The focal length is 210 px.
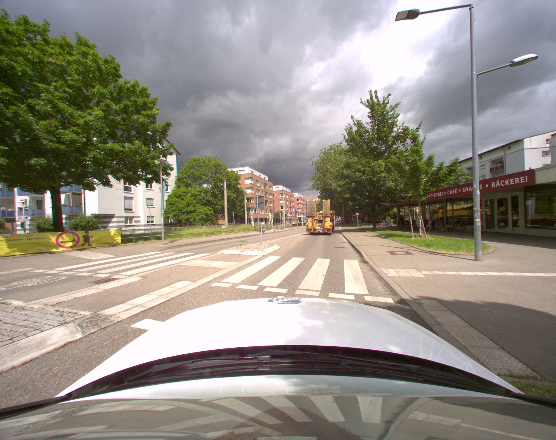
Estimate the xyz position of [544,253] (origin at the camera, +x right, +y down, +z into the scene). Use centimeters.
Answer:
(971, 126, 770)

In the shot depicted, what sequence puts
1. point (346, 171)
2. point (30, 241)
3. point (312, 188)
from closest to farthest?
point (30, 241), point (346, 171), point (312, 188)

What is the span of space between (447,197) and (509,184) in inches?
238

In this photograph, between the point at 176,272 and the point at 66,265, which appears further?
the point at 66,265

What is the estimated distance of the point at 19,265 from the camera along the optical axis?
25.5 ft

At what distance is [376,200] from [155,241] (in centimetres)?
2060

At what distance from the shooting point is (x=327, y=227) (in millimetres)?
20265

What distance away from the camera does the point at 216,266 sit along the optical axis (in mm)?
6979

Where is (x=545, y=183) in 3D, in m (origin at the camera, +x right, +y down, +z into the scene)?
(12.24, -1.62, 9.65)

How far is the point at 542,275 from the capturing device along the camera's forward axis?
4896mm

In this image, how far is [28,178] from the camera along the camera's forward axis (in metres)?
9.47

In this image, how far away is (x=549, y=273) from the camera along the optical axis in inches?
199

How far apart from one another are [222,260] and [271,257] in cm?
191

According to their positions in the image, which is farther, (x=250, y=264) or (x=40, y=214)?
(x=40, y=214)

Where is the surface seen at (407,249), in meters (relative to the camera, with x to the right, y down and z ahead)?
(5.47, 1.32, 9.09)

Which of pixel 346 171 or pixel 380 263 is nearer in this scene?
pixel 380 263

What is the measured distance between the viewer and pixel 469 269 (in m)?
5.75

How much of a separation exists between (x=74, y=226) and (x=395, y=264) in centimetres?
3289

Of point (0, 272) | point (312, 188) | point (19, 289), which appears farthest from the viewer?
point (312, 188)

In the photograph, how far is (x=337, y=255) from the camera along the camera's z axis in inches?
352

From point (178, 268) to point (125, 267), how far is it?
2065mm

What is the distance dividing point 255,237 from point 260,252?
1039 centimetres

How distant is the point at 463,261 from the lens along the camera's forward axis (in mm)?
6588
